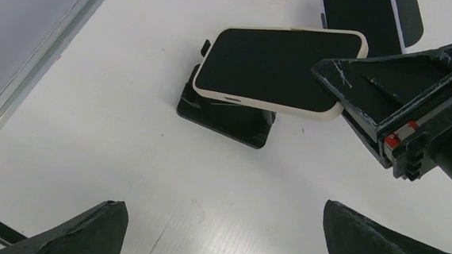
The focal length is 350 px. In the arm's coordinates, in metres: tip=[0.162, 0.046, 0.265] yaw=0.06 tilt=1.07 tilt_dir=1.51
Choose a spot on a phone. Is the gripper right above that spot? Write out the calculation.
Phone: at (253, 74)
Spot straight below the gripper: (181, 220)
Error right in the image ≈ 0.053 m
Error up in the image ≈ 0.125 m
Image right, in the arm's axes = (cos(yaw), sin(yaw)) = (cos(0.06), sin(0.06)) = (0.998, 0.060)
Image up, in the arm's axes = (-sin(yaw), cos(yaw)) = (-0.060, 0.998)
Move = error right × image right + error up × image up = 0.053 × (0.998, 0.060) + 0.125 × (-0.060, 0.998) = (0.045, 0.128) m
Target = tip + move = (0.162, 0.046) + (0.045, 0.128) = (0.207, 0.174) m
Distance to move = √(0.045² + 0.128²) = 0.136 m
Lined up (within 0.02 m)? 0.136 ≥ 0.02, so no
